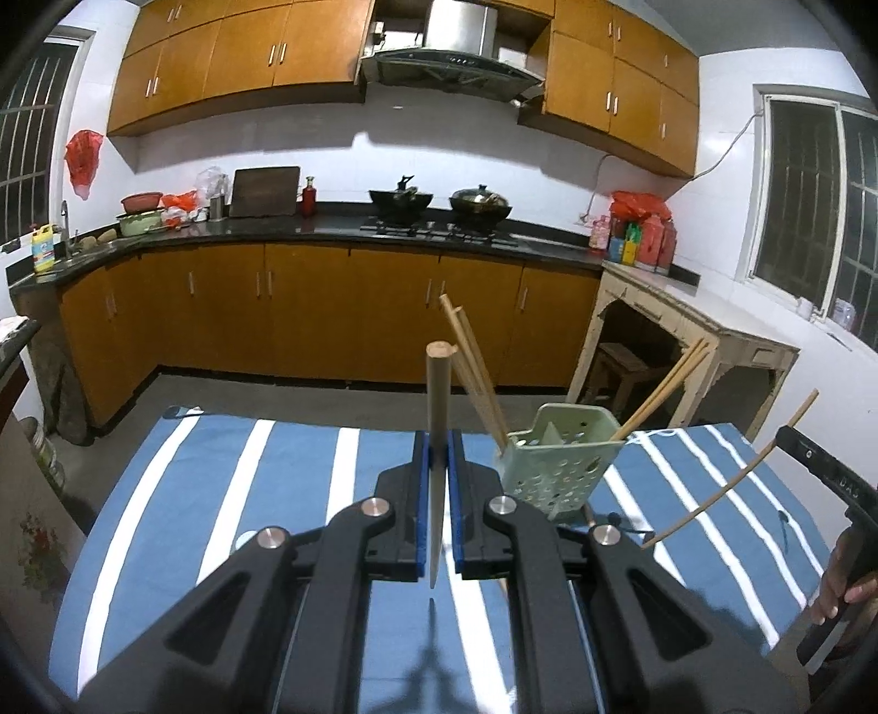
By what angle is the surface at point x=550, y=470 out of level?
Around 86°
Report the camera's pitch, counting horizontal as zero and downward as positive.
Around 28°
